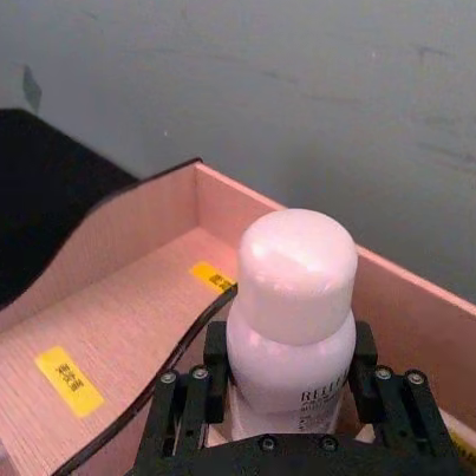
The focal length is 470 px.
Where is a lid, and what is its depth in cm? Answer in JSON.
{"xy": [297, 256], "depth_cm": 12.1}
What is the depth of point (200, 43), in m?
0.413
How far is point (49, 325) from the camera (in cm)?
26.9
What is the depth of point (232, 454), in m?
0.101
